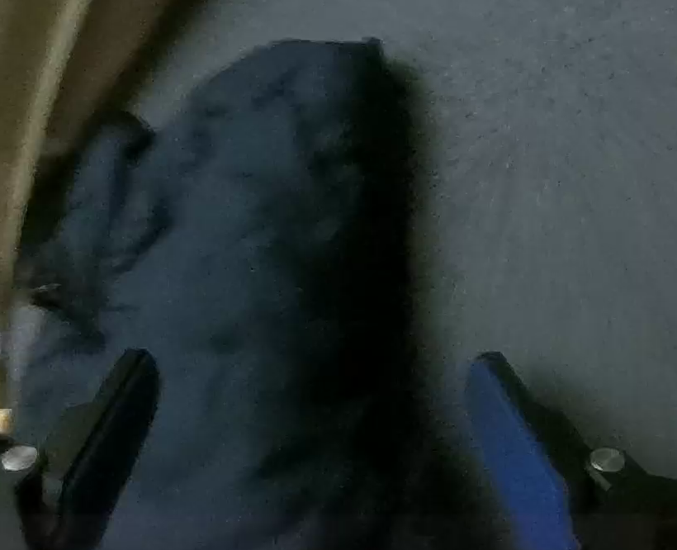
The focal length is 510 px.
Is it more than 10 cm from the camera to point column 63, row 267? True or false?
True.
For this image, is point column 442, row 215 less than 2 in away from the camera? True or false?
False.
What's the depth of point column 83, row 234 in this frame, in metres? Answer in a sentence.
Point column 83, row 234 sits 0.247 m from the camera.
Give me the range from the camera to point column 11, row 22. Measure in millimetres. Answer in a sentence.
Relative to the camera, point column 11, row 22 sits at a depth of 303 mm.
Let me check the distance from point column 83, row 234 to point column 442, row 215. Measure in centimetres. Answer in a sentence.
The distance separating point column 83, row 234 and point column 442, row 215 is roughly 20.4 cm.
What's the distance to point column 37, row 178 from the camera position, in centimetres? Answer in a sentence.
The camera sees point column 37, row 178 at a depth of 49.6 cm.
